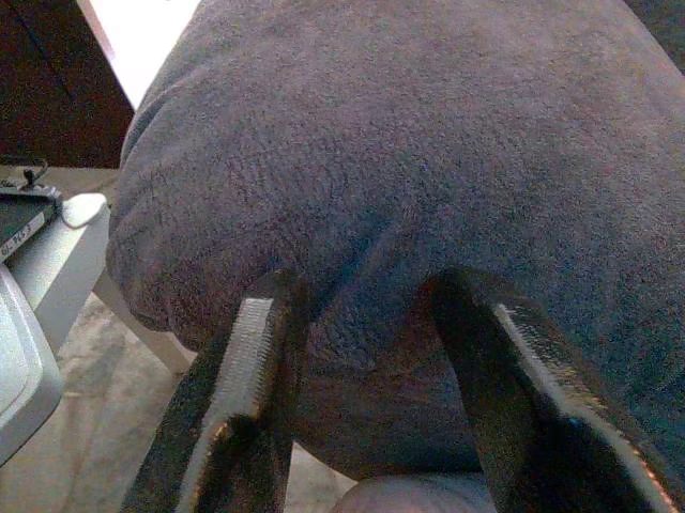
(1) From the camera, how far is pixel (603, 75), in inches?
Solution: It's 5.2 inches away.
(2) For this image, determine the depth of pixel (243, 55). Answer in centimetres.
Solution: That's 13.9 centimetres.
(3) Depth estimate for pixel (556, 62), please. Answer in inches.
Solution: 5.1 inches.
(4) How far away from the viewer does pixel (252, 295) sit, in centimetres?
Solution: Roughly 8.6 centimetres from the viewpoint.
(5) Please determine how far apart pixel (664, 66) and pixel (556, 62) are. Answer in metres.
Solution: My estimate is 0.056 metres.
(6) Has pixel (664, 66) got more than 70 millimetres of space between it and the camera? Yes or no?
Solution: yes
